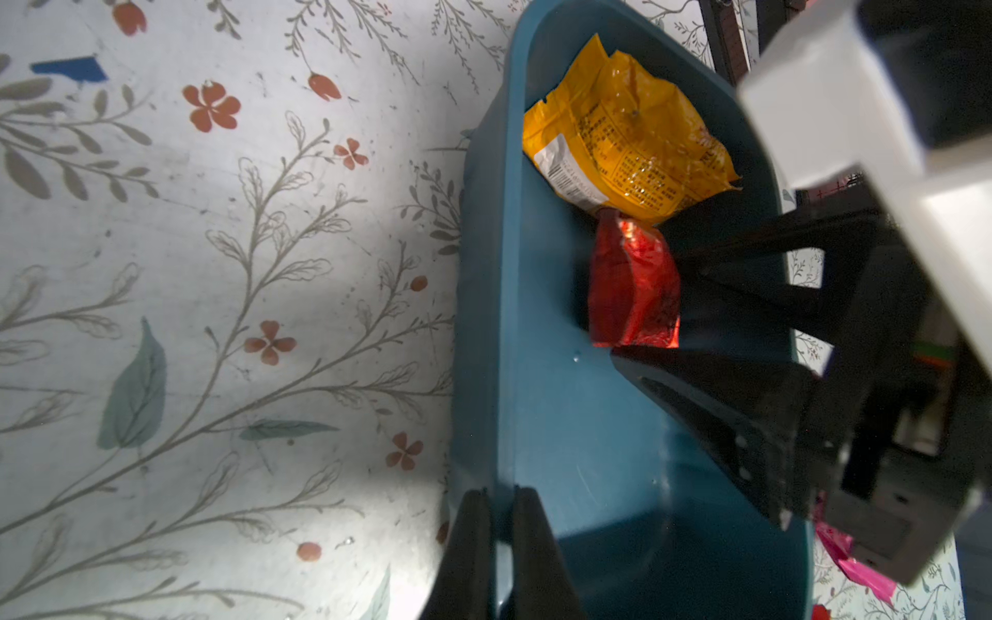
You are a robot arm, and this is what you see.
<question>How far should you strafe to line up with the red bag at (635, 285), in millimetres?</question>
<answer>60 mm to the right.</answer>
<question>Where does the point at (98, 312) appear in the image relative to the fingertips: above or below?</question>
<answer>Above.</answer>
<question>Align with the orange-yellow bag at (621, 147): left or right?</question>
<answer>Right.</answer>
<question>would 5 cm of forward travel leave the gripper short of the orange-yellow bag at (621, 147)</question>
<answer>Yes.</answer>
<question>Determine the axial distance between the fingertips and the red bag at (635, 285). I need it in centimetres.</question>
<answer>7.5 cm.</answer>
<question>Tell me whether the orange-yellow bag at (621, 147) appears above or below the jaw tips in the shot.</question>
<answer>Above.</answer>
